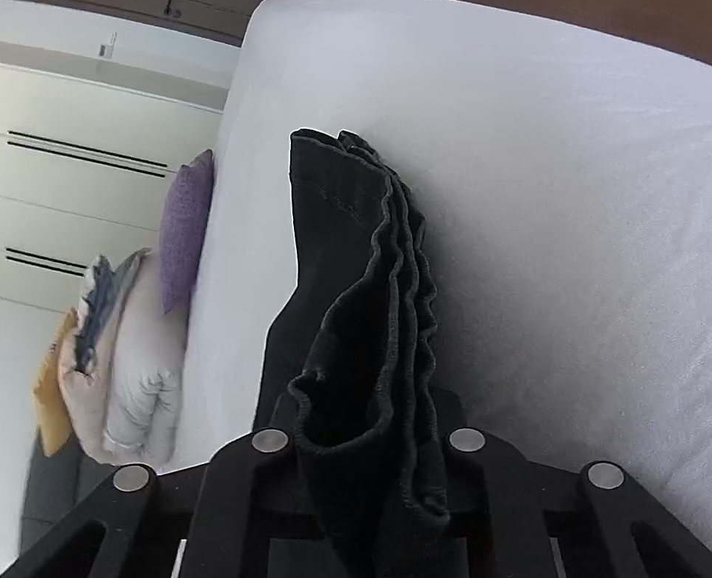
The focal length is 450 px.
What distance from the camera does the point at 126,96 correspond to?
1.81 metres

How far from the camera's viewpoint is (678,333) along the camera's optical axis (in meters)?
0.08

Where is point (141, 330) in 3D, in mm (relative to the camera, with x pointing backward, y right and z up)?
(-1142, -581, -122)

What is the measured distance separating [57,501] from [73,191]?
149.4cm

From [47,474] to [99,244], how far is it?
1.23 metres

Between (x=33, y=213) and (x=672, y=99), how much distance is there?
2.63 m

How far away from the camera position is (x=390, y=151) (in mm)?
212

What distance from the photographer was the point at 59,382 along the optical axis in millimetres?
1030

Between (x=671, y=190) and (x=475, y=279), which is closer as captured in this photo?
(x=671, y=190)

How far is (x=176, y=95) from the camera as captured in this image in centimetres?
194.1

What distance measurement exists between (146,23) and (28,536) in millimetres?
2531

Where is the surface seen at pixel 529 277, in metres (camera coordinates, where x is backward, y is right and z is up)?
(-0.123, 0.049, 0.003)

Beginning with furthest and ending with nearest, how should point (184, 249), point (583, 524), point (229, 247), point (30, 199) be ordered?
point (30, 199)
point (184, 249)
point (229, 247)
point (583, 524)

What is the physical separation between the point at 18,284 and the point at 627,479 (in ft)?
9.56

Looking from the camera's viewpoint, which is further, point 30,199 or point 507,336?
point 30,199

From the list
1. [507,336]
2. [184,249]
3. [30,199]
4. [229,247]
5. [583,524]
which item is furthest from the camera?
[30,199]

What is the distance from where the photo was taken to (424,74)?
0.20 metres

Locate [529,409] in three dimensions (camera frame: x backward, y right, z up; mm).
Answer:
(-114, 46, -33)

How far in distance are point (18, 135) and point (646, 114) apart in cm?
250.4

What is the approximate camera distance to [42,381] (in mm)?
1076

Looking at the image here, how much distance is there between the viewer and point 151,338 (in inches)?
44.13

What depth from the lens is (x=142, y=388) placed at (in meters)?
1.05

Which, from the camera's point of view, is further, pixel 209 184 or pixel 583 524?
pixel 209 184
